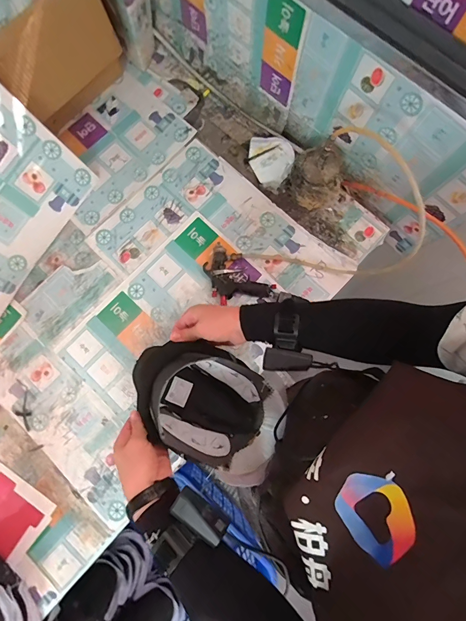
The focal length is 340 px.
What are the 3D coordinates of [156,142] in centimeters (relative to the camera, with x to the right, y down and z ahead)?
(-20.1, -44.1, 88.1)

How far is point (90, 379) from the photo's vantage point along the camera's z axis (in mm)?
772

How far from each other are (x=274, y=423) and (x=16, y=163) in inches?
30.32

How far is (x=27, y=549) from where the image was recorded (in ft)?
2.371

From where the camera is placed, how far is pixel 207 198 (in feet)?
2.770

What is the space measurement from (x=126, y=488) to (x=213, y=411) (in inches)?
7.70

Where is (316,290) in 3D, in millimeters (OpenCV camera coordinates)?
(200, -47, 796)

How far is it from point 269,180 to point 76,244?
19.96 inches

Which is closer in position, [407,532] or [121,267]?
[407,532]

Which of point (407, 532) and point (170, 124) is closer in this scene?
point (407, 532)

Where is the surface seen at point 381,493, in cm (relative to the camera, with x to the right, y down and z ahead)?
(13.5, 16.7, 30.6)

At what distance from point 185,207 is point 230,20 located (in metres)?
0.400

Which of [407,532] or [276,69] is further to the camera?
[276,69]

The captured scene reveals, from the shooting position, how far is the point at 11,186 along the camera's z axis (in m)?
0.736

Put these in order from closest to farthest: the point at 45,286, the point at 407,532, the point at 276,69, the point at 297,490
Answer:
the point at 407,532
the point at 297,490
the point at 276,69
the point at 45,286

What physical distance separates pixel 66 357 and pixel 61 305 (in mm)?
123

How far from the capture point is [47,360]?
2.568 feet

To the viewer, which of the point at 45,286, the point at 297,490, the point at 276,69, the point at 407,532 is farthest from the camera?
the point at 45,286

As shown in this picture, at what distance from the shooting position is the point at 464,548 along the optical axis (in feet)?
0.746

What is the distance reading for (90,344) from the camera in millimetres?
788

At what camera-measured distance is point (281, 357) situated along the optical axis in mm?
494

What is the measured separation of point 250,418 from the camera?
60.3 cm

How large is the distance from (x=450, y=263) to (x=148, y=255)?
0.672 m
